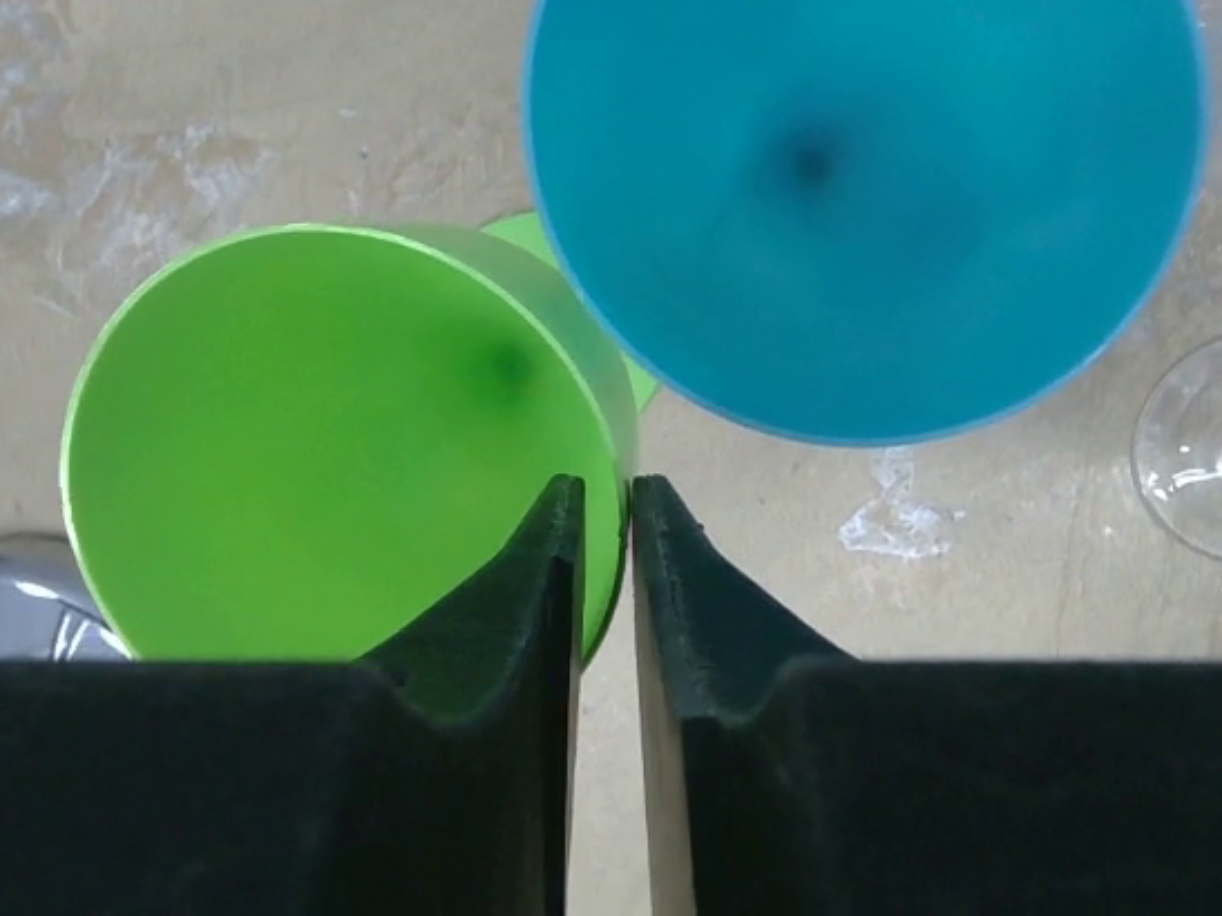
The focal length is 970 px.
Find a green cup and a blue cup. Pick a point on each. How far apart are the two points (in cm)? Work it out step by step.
Green cup: pixel (347, 385), depth ≈ 18.8 cm
Blue cup: pixel (867, 94), depth ≈ 20.1 cm
Offset in the image plane ≈ 12.0 cm
Depth offset = 20.1 - 18.8 = 1.3 cm
Distance = √(offset in the image plane² + depth offset²) = √(12.0² + 1.3²) = 12.1 cm
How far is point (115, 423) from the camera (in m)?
0.144
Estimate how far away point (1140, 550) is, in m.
0.285
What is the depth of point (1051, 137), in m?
0.146
